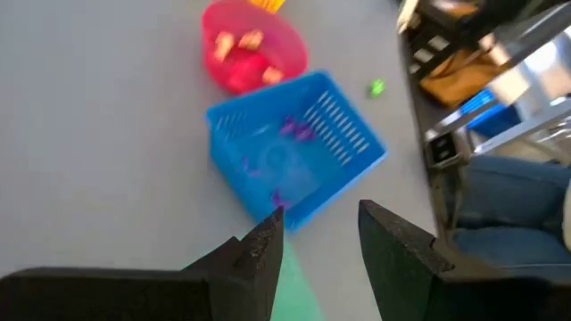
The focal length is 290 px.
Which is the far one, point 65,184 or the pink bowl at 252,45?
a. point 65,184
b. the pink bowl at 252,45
b.
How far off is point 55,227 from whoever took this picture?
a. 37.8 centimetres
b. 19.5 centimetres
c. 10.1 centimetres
b.
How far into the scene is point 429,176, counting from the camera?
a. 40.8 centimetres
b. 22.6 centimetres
a.
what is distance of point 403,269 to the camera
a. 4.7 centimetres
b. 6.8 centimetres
b.
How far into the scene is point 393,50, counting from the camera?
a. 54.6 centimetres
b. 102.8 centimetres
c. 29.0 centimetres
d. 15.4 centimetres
a.
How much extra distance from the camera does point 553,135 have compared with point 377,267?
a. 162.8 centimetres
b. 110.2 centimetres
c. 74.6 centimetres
a.
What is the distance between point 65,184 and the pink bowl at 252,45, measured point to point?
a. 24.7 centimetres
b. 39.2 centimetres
a.
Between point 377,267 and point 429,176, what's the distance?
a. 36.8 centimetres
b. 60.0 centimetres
a.
